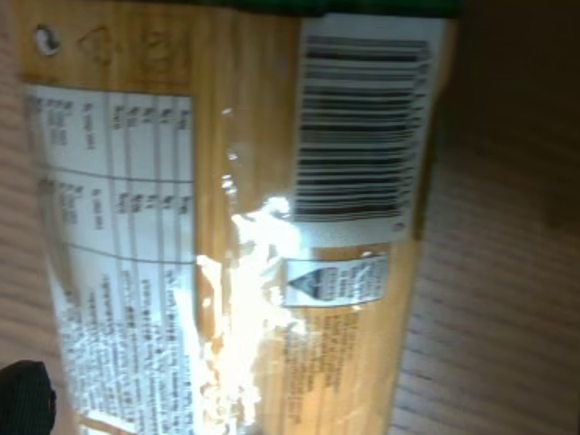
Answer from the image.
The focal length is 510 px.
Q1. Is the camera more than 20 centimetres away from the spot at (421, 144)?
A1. No.

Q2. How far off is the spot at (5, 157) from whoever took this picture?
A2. In camera coordinates, the spot at (5, 157) has a depth of 13.5 centimetres.

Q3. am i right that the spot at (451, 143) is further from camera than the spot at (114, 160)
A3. Yes.

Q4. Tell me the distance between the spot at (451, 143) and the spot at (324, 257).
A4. The Euclidean distance from the spot at (451, 143) to the spot at (324, 257) measures 4.7 centimetres.

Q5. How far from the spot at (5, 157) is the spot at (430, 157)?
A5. The Euclidean distance from the spot at (430, 157) to the spot at (5, 157) measures 11.0 centimetres.

